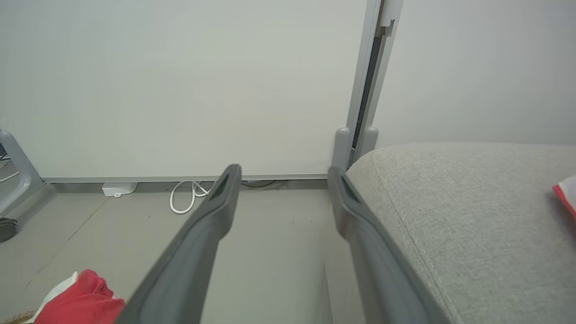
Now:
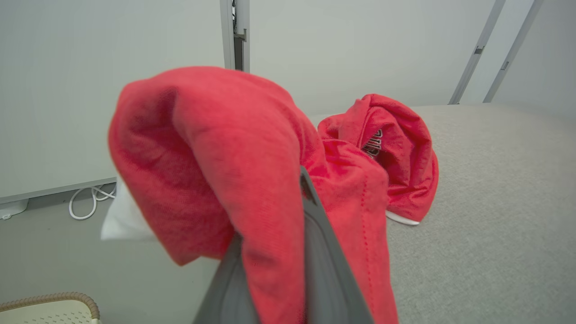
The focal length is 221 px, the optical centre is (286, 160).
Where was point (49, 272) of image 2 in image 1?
[139, 266]
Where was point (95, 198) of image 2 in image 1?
[194, 193]
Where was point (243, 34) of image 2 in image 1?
[388, 26]
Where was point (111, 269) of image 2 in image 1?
hidden
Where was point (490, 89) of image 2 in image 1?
out of view
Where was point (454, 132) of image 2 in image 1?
out of view
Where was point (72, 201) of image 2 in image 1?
[173, 192]
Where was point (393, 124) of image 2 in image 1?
out of view
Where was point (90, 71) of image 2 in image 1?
[214, 63]
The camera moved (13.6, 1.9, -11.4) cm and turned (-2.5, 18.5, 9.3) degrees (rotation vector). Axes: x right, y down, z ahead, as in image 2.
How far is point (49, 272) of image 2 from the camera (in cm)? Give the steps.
In image 1: (139, 266)
Lens distortion: too large to triangulate
Depth by eye ~ 51.1 cm
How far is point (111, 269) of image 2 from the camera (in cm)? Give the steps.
In image 1: hidden, so can't triangulate
Depth by eye ~ 53.7 cm
